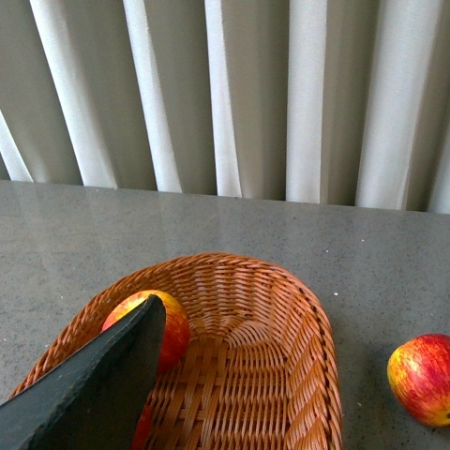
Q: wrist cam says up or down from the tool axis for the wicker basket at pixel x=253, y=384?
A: Down
